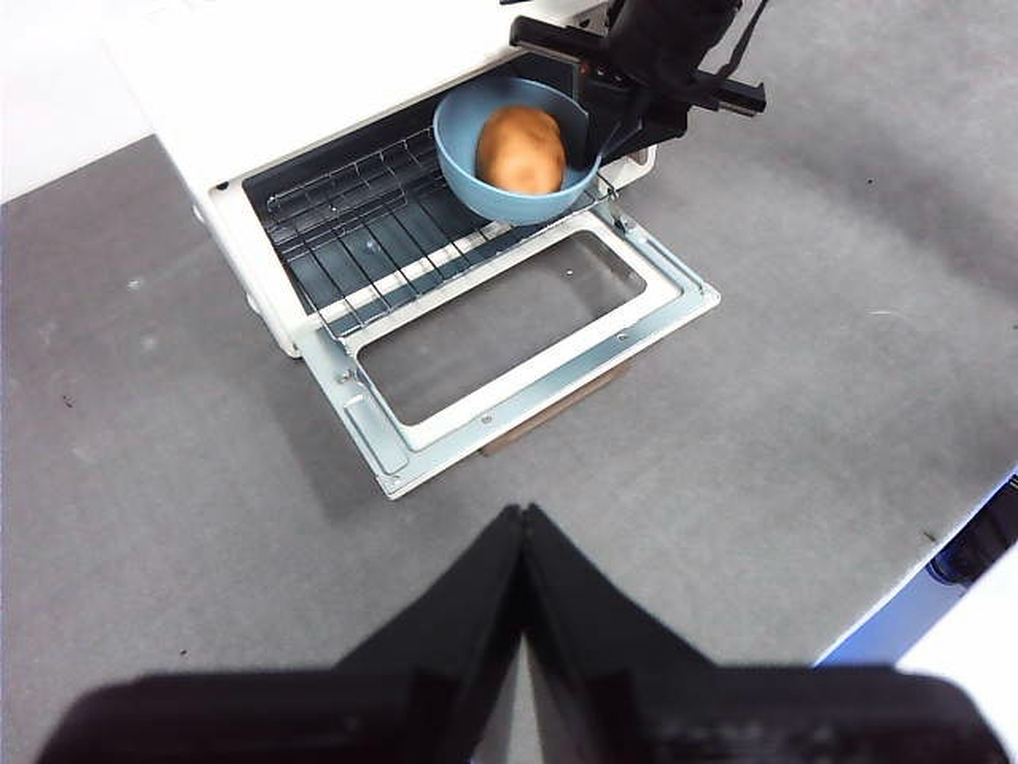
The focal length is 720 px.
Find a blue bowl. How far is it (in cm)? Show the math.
Position in the image: (465, 110)
Edge pixels: (496, 76), (535, 222)
Size in pixels = sqrt((535 - 496)^2 + (222 - 76)^2) = 151 px
Physical size ≈ 11.7 cm
Distance from the camera = focal length * physical size / size in pixels = 720 * 11.7 / 151 = 55.8 cm
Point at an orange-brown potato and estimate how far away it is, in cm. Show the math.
Position in the image: (520, 152)
Edge pixels: (515, 192), (529, 107)
Size in pixels = sqrt((529 - 515)^2 + (192 - 107)^2) = 86 px
Physical size ≈ 6.6 cm
Distance from the camera = focal length * physical size / size in pixels = 720 * 6.6 / 86 = 55.3 cm
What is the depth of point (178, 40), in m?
0.48
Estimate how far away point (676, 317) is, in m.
0.54
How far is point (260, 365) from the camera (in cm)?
59.1
